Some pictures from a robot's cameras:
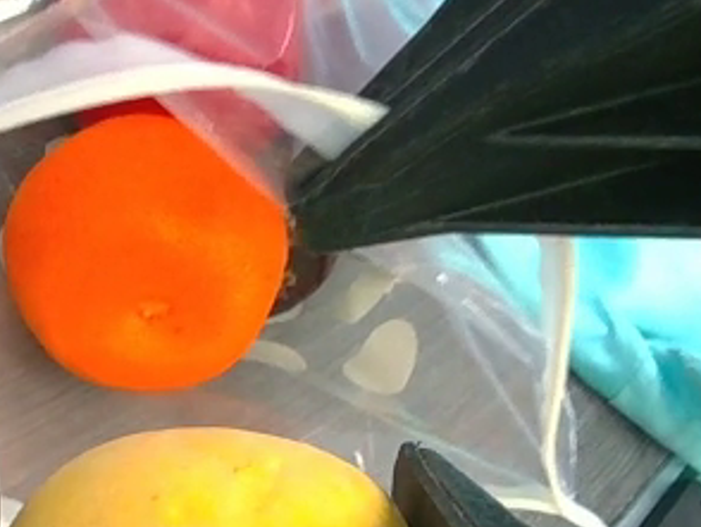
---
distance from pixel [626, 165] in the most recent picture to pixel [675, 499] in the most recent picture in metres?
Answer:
0.354m
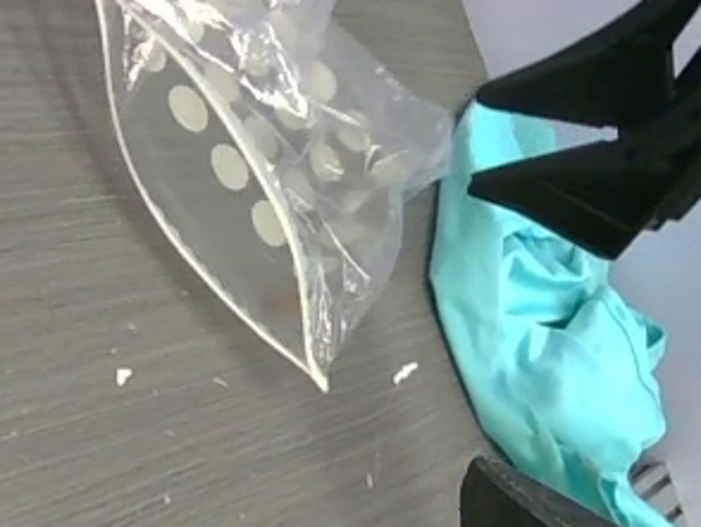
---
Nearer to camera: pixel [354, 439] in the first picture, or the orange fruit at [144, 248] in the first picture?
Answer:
the orange fruit at [144, 248] in the first picture
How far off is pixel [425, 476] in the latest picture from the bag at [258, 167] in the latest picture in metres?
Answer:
0.239m
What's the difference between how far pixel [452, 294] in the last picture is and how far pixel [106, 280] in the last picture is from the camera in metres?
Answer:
0.228m
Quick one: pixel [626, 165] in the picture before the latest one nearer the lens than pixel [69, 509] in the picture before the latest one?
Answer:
no
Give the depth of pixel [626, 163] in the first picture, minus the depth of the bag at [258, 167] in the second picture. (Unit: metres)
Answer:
-0.303m
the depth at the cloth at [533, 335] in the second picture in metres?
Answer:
0.739m
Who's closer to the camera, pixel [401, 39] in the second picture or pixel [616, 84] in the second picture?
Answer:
pixel [616, 84] in the second picture
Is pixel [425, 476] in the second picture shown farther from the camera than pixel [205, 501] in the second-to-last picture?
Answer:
yes
